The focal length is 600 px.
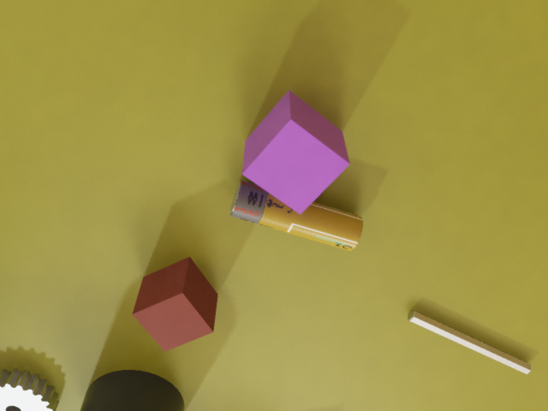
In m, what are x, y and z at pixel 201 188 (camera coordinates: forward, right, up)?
(0.233, -0.028, 0.006)

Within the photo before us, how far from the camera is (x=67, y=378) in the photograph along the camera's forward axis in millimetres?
289

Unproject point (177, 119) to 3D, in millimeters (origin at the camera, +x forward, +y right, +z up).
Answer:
(218, -35, 31)

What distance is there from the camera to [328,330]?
27.3 cm

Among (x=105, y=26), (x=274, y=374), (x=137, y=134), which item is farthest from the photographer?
(x=274, y=374)

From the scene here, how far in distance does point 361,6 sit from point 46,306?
0.599 ft

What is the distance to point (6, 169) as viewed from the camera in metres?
0.229

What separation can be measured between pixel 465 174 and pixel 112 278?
0.152 m

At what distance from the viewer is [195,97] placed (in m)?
0.213

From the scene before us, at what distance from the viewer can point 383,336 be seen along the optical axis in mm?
275

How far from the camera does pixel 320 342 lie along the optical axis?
0.276 meters

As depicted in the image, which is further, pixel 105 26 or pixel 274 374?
pixel 274 374

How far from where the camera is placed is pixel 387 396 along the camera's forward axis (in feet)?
0.971

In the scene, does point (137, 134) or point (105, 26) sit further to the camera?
point (137, 134)

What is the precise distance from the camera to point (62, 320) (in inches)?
10.59

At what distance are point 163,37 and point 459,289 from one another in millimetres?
162

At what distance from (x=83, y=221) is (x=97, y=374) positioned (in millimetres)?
88
